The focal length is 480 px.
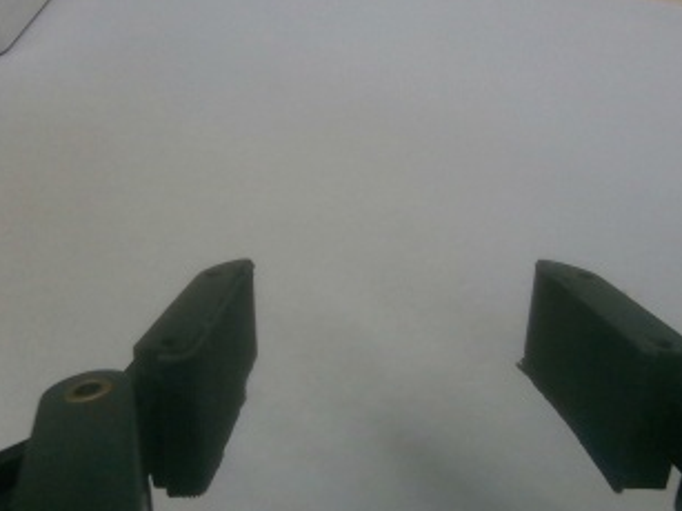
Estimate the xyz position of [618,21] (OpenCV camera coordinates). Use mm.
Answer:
(183, -155, 314)

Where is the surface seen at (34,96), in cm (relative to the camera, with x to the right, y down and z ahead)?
(-17.3, -9.0, 27.4)

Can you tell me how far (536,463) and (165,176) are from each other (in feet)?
0.619

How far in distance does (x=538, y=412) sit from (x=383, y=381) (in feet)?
0.157

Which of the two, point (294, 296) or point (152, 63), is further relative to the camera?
point (152, 63)

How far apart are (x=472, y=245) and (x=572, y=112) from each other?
0.371 feet

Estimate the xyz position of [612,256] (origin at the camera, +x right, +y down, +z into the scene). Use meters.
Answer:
(0.104, 0.000, 0.183)

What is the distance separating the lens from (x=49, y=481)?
5.3 cm

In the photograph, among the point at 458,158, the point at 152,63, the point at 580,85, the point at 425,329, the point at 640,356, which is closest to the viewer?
the point at 640,356

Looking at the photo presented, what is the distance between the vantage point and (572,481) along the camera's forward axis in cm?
13.1

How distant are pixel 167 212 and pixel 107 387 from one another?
151mm

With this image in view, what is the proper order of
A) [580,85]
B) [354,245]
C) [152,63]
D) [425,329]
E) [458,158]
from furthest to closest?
[152,63], [580,85], [458,158], [354,245], [425,329]

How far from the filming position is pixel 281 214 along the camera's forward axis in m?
0.205

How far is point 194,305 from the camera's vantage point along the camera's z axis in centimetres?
8.2

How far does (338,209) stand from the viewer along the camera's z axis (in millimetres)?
205

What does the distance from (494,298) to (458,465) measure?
0.061 m

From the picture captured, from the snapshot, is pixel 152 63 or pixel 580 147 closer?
pixel 580 147

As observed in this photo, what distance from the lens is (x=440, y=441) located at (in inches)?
5.52

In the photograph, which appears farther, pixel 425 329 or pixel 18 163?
pixel 18 163

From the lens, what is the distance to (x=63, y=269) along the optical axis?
0.189 metres

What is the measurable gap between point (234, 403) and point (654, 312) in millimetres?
151

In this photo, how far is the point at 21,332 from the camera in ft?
0.561

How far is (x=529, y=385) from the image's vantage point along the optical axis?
150mm
